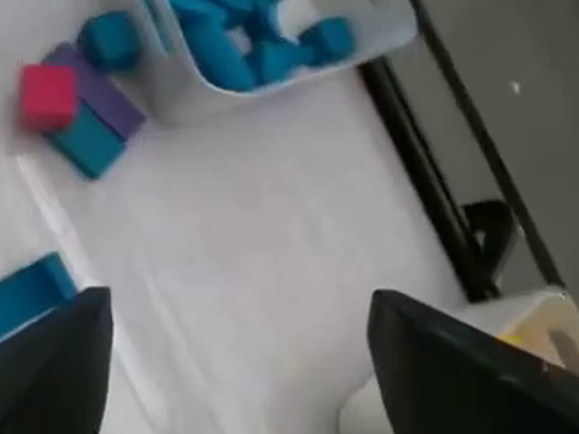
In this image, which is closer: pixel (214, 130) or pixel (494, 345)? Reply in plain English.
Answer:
pixel (494, 345)
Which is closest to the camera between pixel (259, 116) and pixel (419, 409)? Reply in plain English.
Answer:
Going with pixel (419, 409).
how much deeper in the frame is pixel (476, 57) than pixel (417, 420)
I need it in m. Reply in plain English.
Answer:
Estimated 1.953 metres.
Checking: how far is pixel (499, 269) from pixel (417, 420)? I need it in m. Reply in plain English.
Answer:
About 0.452 metres apart.
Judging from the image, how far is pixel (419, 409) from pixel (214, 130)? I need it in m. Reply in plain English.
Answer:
It's about 0.347 metres.
